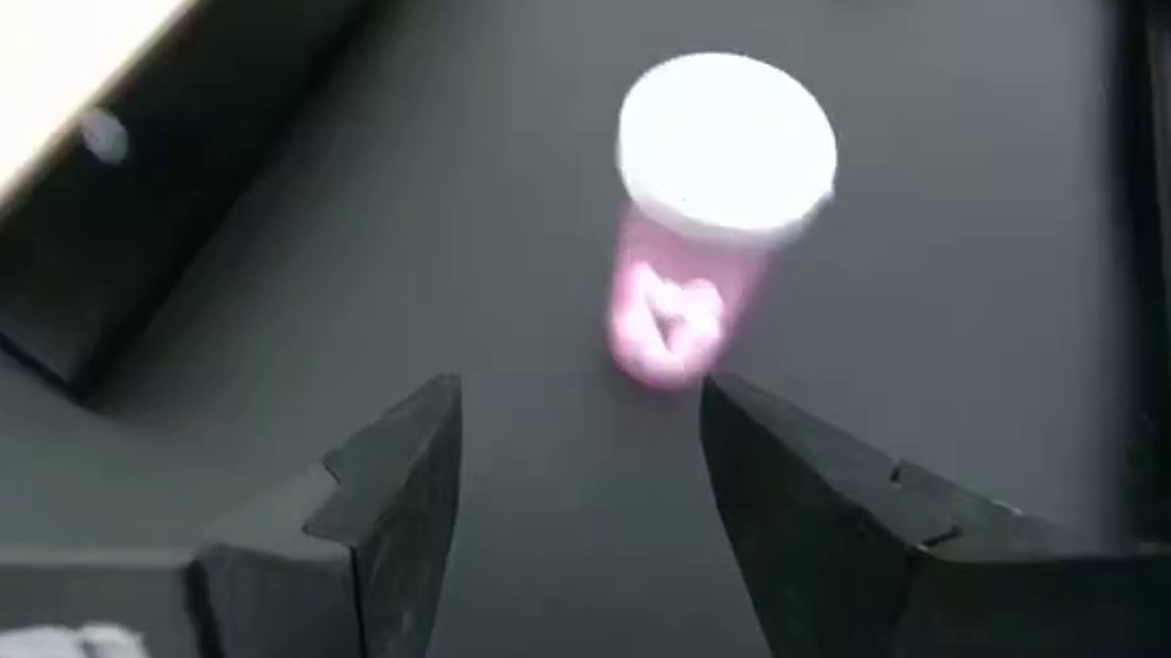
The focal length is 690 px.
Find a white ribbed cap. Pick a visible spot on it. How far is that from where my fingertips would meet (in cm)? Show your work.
Where the fingertips would meet: pixel (580, 398), depth ≈ 10.9 cm
White ribbed cap: pixel (727, 131), depth ≈ 8.8 cm
Forward = object depth − fingertip depth = 8.8 − 10.9 = -2.1 cm
Right of the fingertips ≈ 1.7 cm
Down from the fingertips ≈ -3.8 cm
Straight-line distance = √(forward² + right² + down²) = √((-2.1)² + 1.7² + (-3.8)²) = 4.7 cm
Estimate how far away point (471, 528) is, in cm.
11.8
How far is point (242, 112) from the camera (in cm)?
15.0
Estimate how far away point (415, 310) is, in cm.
13.8
